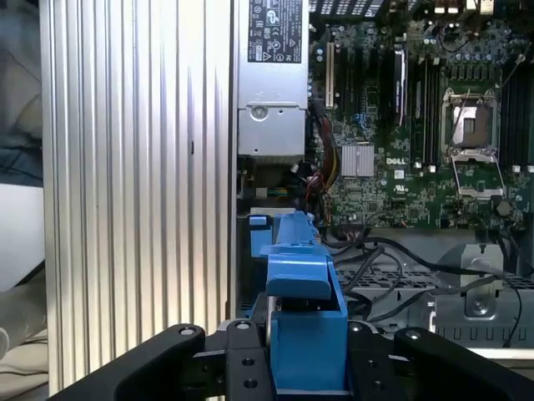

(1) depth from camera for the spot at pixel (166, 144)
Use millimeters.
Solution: 468 millimeters
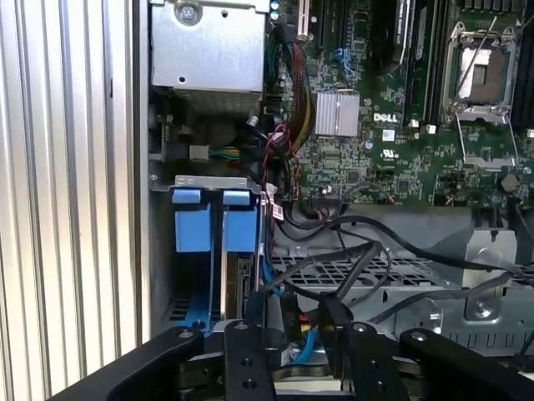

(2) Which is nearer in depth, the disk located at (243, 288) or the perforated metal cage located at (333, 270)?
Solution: the disk
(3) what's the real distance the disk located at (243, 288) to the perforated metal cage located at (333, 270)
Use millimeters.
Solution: 131 millimeters
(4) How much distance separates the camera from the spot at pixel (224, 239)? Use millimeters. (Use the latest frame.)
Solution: 209 millimeters
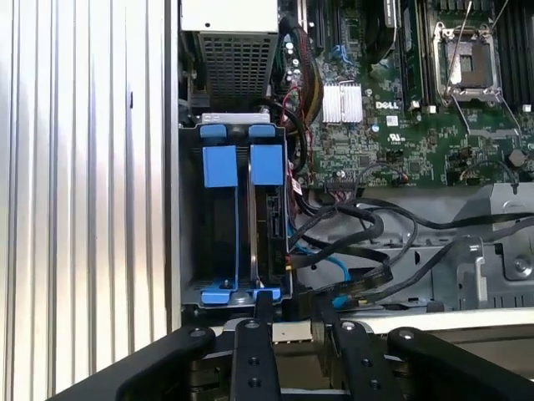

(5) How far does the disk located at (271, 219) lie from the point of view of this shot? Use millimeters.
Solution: 214 millimeters
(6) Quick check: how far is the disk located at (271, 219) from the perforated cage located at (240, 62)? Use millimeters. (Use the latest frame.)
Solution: 123 millimeters
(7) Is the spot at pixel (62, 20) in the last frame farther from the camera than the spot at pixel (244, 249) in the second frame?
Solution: yes
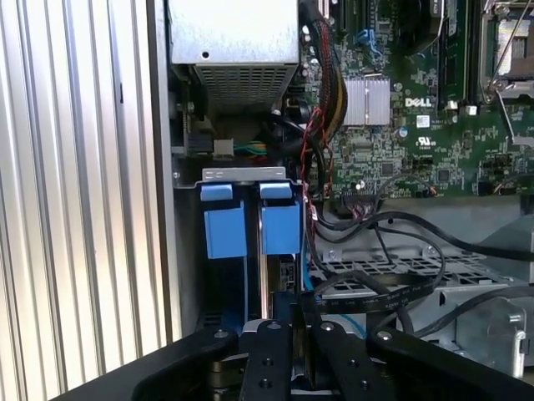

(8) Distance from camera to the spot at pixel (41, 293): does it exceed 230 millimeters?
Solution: yes
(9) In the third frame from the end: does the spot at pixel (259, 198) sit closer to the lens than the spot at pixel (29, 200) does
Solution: yes
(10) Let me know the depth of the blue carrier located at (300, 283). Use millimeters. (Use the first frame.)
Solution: 103 millimeters
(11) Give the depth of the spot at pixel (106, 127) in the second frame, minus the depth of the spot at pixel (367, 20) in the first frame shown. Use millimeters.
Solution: -105 millimeters
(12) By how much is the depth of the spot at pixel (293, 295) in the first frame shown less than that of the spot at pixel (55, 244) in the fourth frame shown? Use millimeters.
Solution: 209 millimeters
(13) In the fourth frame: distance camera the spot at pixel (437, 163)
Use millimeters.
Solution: 326 millimeters
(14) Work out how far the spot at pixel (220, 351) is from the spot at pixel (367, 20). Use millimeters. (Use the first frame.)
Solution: 470 millimeters
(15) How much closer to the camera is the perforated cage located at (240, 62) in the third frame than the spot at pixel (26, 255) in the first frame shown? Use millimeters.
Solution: 294 millimeters
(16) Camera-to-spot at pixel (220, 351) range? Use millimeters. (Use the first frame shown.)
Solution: 106 millimeters
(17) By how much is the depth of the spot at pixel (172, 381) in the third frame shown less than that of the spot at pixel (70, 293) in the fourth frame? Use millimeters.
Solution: 221 millimeters
